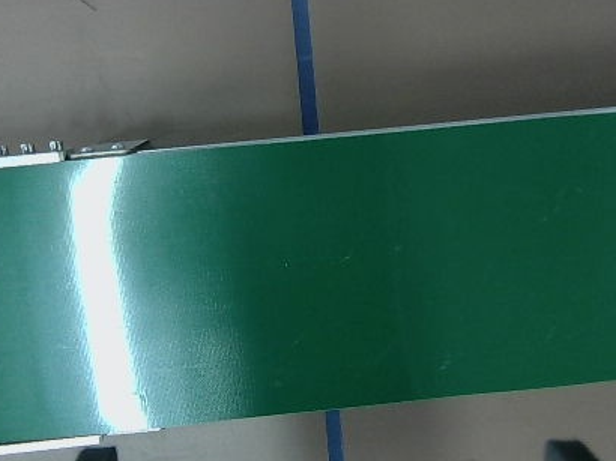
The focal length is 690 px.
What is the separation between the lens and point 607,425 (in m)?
0.48

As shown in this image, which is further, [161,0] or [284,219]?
[161,0]

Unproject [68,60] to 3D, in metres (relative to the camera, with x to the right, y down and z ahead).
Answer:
(-0.144, -0.102, 0.407)

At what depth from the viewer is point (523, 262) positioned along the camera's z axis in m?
0.38

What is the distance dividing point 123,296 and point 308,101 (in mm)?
161

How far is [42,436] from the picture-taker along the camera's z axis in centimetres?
37.3

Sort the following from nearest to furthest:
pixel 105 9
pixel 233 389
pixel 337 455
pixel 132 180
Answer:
pixel 132 180
pixel 233 389
pixel 105 9
pixel 337 455

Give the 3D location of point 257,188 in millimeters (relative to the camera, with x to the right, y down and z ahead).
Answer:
(-26, -22, 363)

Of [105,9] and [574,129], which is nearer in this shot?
[574,129]

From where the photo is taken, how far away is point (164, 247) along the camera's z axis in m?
0.36

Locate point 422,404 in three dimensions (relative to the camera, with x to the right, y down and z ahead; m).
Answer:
(0.076, 0.115, 0.468)

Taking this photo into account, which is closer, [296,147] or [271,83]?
[296,147]

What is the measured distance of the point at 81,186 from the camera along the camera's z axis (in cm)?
35.4

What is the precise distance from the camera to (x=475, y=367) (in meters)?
0.39

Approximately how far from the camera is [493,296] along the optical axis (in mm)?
384

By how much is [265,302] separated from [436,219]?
4.00 inches

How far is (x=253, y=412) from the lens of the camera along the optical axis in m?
0.38

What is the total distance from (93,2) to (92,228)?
0.467ft

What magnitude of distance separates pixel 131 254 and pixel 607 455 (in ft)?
1.15

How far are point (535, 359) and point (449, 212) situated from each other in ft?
0.32

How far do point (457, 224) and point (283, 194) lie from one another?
9.5cm

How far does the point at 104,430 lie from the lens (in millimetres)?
376

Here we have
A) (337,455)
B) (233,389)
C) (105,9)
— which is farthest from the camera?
(337,455)
